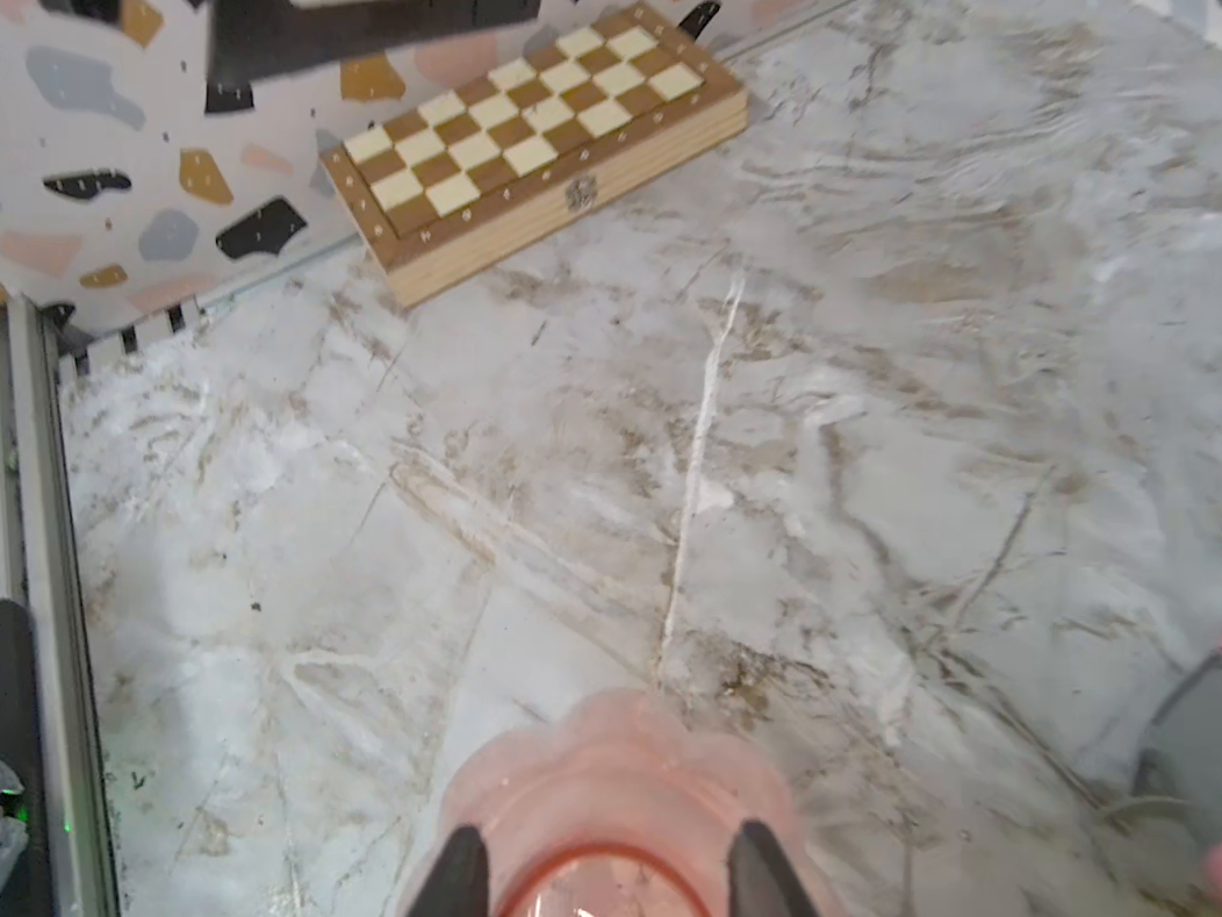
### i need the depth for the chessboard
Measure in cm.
45.5

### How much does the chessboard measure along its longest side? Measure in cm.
23.8

